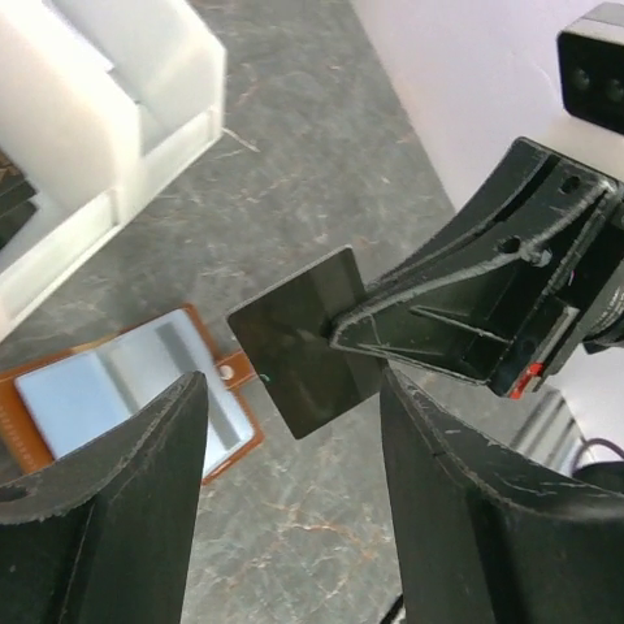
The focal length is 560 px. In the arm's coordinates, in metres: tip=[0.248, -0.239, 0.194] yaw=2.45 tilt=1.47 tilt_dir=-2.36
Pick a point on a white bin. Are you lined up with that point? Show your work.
White bin: pixel (102, 120)
Spot straight below the gripper: (40, 505)
Error right in the image ≈ -0.036 m, ignoring height (the point only appears right of the landing spot because of the viewpoint)
Error up in the image ≈ 0.171 m
Image right, in the arm's axes = (cos(yaw), sin(yaw)) = (cos(2.45), sin(2.45)) = (-0.770, 0.638)
Image up, in the arm's axes = (-sin(yaw), cos(yaw)) = (-0.638, -0.770)
Move = error right * image right + error up * image up = -0.036 * (-0.770, 0.638) + 0.171 * (-0.638, -0.770) = (-0.081, -0.155) m
New position = tip + move = (0.248, -0.239) + (-0.081, -0.155) = (0.167, -0.394) m
Length of the move = sqrt((-0.081)^2 + (-0.155)^2) = 0.175 m
Lined up (within 0.02 m)? 0.175 >= 0.02, so no
